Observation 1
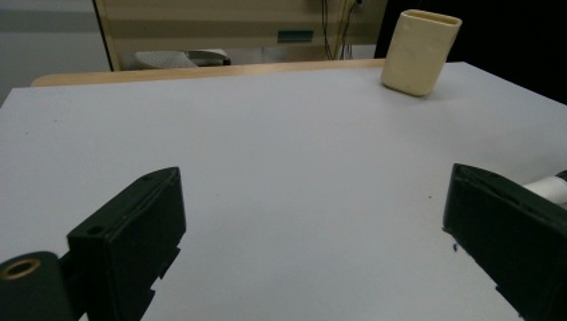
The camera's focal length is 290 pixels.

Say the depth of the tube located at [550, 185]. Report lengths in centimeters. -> 26.3
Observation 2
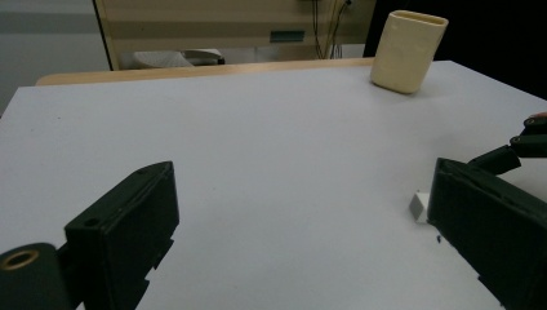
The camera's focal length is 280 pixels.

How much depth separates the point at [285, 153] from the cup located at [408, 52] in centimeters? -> 11.9
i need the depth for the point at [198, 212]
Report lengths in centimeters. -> 22.5
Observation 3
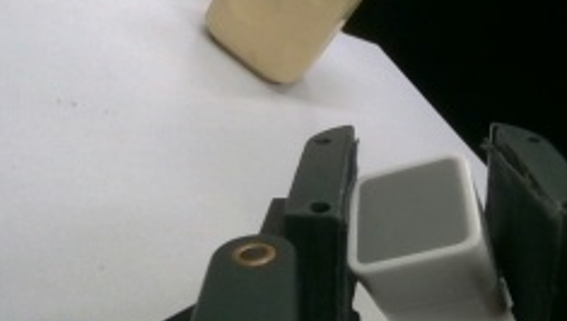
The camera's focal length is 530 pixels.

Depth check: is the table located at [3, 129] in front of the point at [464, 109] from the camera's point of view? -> yes
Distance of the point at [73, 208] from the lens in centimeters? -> 21.8
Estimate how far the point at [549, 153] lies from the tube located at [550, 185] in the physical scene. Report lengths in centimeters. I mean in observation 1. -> 13.8
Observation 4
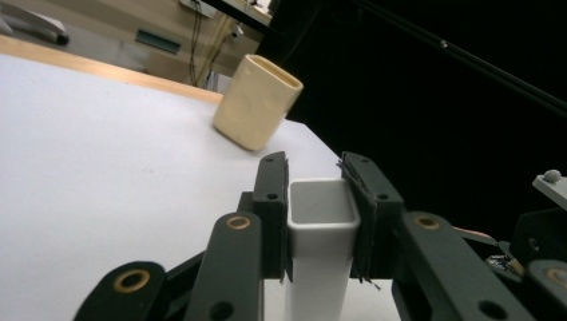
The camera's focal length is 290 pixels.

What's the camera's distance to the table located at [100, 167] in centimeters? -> 23.9
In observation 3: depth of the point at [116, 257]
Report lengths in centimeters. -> 21.3
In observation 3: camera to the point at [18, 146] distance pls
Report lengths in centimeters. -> 22.7
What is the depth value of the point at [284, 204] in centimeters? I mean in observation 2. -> 24.1
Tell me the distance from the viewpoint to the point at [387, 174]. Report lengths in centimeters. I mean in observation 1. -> 29.3
